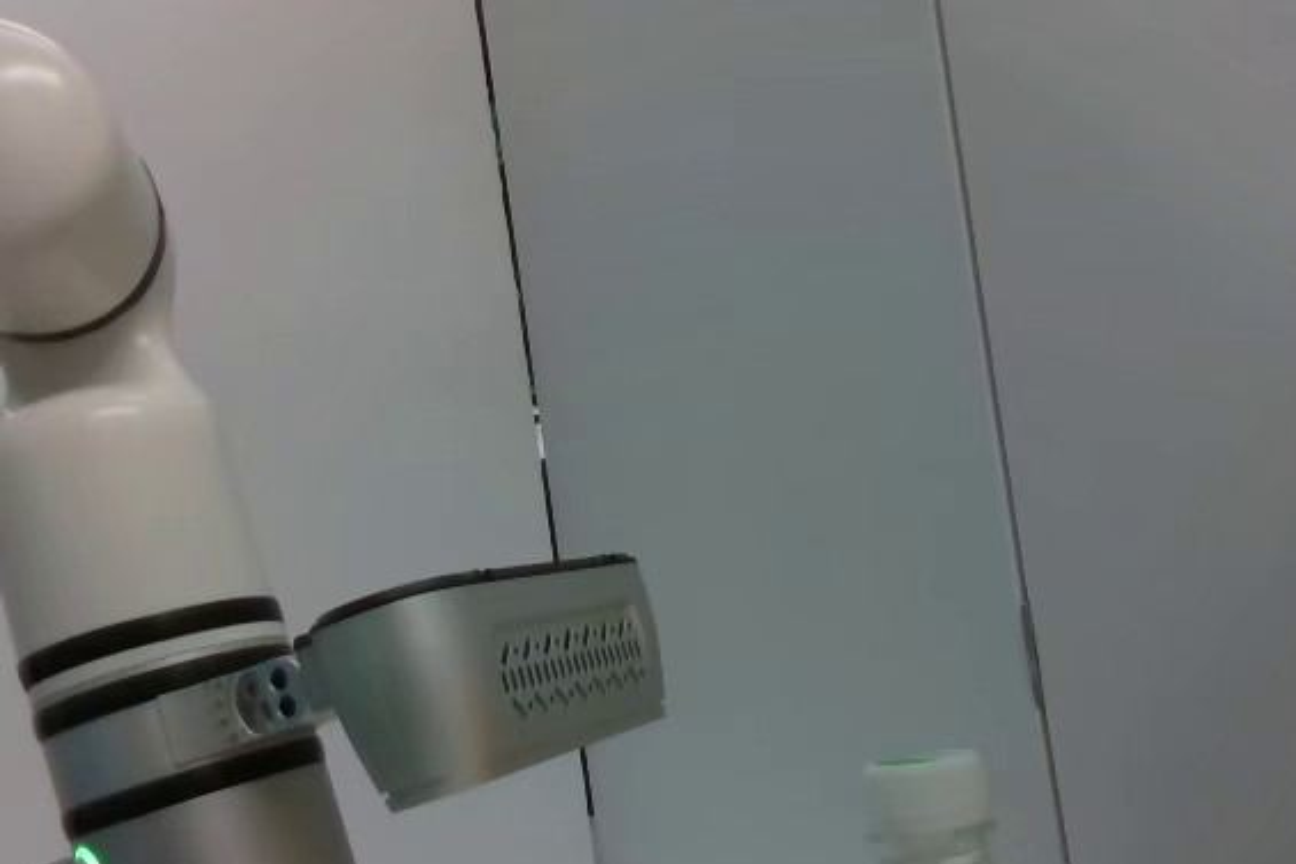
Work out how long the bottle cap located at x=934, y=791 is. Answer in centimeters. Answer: Lengthwise, the bottle cap located at x=934, y=791 comes in at around 3.0cm.
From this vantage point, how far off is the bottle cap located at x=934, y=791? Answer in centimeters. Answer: From the viewpoint of this photo, the bottle cap located at x=934, y=791 is 35.1cm away.
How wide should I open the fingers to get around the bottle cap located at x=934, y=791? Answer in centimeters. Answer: Side to side, the width of the bottle cap located at x=934, y=791 is about 1.9cm.
